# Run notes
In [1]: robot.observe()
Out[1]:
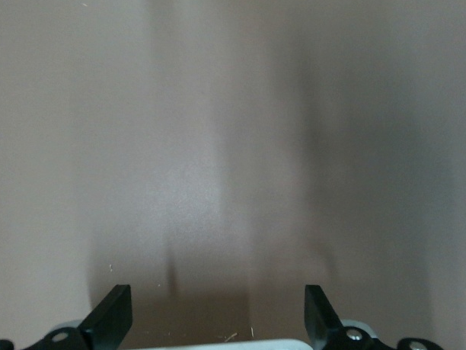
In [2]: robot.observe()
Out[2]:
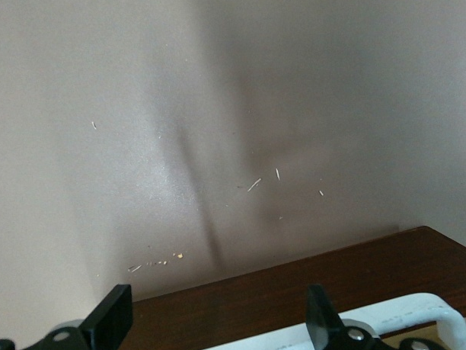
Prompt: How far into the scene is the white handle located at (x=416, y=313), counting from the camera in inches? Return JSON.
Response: {"result_in": 6.0}

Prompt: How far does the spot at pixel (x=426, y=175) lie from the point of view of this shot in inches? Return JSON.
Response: {"result_in": 11.2}

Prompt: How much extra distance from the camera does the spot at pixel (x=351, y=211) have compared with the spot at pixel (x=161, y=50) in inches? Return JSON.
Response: {"result_in": 1.6}

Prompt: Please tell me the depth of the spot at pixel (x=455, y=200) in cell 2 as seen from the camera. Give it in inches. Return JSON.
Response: {"result_in": 11.5}

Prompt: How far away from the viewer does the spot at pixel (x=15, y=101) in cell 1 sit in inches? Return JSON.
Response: {"result_in": 12.5}

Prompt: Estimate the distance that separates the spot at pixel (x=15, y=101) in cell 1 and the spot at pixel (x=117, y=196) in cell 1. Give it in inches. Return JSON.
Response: {"result_in": 5.9}

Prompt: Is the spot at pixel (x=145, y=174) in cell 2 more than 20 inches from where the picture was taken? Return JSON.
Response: {"result": false}

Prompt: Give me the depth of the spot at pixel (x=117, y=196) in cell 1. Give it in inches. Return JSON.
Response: {"result_in": 12.4}

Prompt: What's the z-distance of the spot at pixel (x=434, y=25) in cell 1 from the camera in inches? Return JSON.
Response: {"result_in": 11.2}

